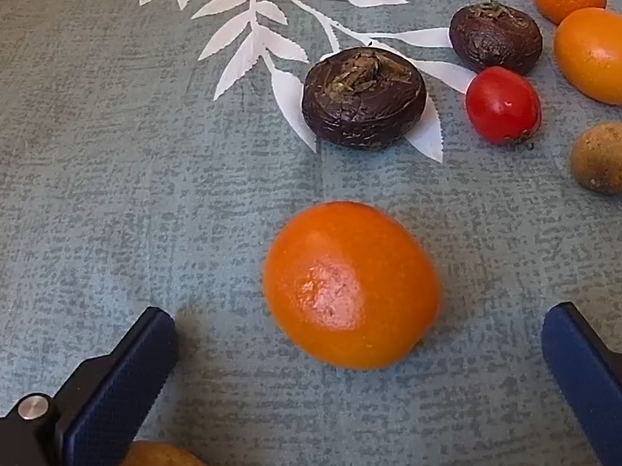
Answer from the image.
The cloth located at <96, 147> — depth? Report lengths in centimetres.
15.2 cm, roughly.

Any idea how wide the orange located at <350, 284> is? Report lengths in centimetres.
roughly 3.9 cm

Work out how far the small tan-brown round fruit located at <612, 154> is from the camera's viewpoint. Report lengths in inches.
Approximately 5.1 in.

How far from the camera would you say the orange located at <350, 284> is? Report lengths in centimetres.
It's roughly 9.1 cm from the lens.

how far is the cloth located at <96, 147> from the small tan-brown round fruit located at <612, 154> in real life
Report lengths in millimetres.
Just about 182 mm.

